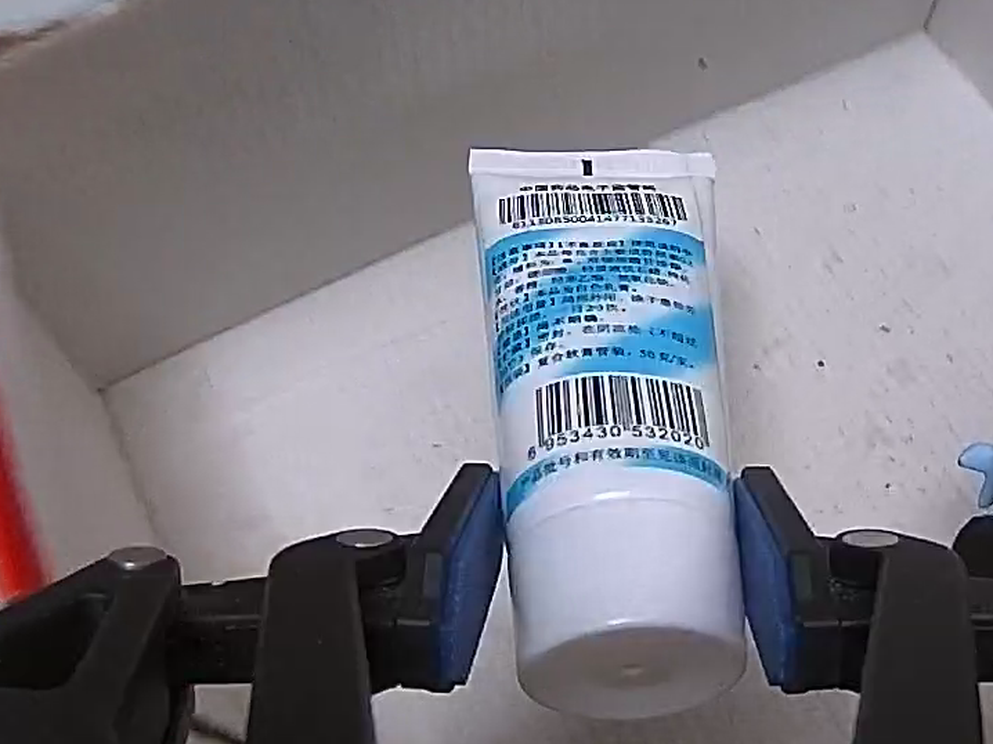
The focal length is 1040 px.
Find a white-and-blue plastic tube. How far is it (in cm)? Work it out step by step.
Position in the image: (614, 465)
Opposite edges: (498, 437), (727, 422)
Apparent span = sqrt((727 - 498)^2 + (437 - 422)^2) = 229 px
Actual span: about 3.4 cm
Distance = focal length * actual span / apparent span = 1040 * 3.4 / 229 = 15.4 cm
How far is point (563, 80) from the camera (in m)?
0.26
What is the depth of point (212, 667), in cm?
8.9
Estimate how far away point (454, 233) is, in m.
0.28
